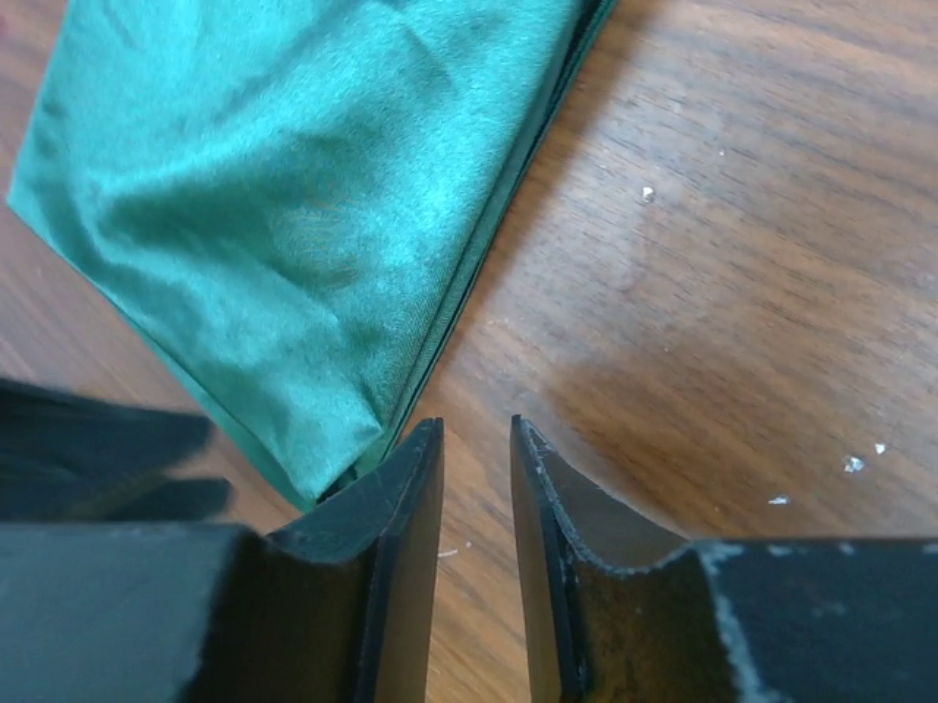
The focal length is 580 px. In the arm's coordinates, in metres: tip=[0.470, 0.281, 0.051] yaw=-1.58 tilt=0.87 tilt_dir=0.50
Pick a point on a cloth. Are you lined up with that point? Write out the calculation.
Cloth: at (279, 179)
Spot straight below the gripper: (529, 405)
Gap right in the image: about -0.088 m
Gap up in the image: about 0.072 m
Image right, in the arm's axes = (cos(yaw), sin(yaw)) = (cos(-1.58), sin(-1.58)) = (-0.009, -1.000)
Image up, in the arm's axes = (-sin(yaw), cos(yaw)) = (1.000, -0.009)
Move = gap right * image right + gap up * image up = -0.088 * (-0.009, -1.000) + 0.072 * (1.000, -0.009) = (0.073, 0.087) m
Goal = tip + move = (0.470, 0.281) + (0.073, 0.087) = (0.543, 0.368) m
Distance to move = sqrt(0.073^2 + 0.087^2) = 0.114 m
Lined up (within 0.02 m)? 0.114 >= 0.02, so no
